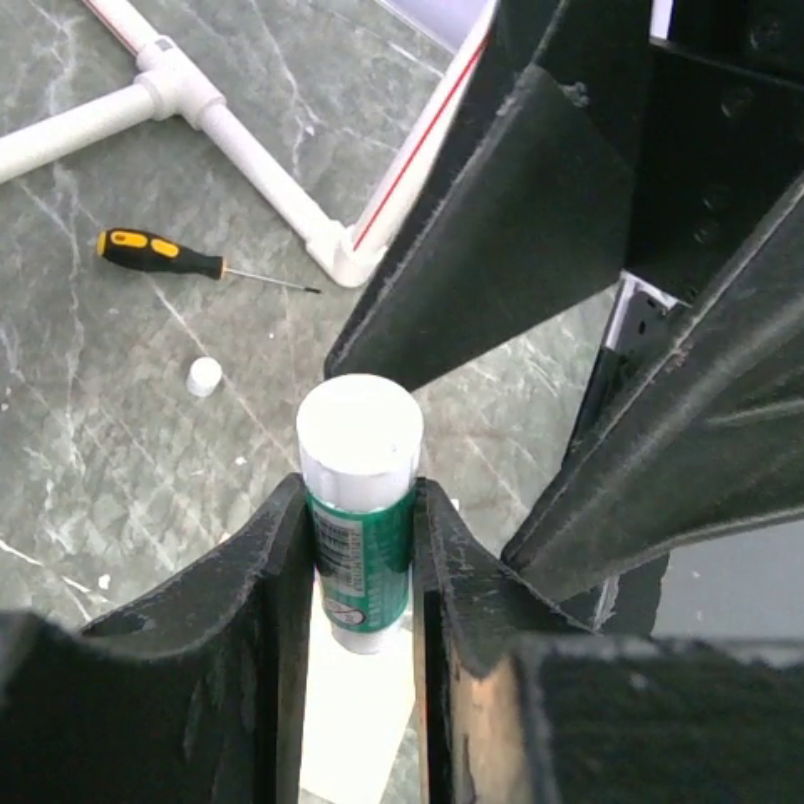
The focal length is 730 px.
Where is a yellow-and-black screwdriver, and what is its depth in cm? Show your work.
Pixel: (136, 250)
Endpoints: (98, 240), (309, 292)
Apparent size = sqrt((309 - 98)^2 + (292 - 240)^2) = 217 px
Real size: about 15.2 cm
Depth = focal length * real size / apparent size = 730 * 15.2 / 217 = 51.1 cm
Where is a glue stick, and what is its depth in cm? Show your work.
Pixel: (357, 414)
Endpoints: (312, 514), (412, 514)
Apparent size = 412 - 312 = 100 px
Real size: about 1.7 cm
Depth = focal length * real size / apparent size = 730 * 1.7 / 100 = 12.4 cm
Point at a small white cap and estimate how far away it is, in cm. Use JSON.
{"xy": [205, 372], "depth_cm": 47.8}
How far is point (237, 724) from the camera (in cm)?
7.4
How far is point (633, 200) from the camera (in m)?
0.157
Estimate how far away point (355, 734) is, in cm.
44.9
